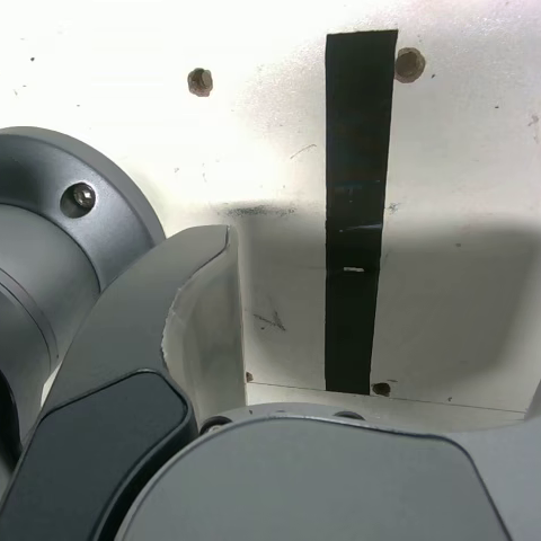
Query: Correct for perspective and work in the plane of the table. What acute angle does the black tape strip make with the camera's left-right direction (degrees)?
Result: 86
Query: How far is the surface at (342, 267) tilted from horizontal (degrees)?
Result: 1
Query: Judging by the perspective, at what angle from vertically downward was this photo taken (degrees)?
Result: 34
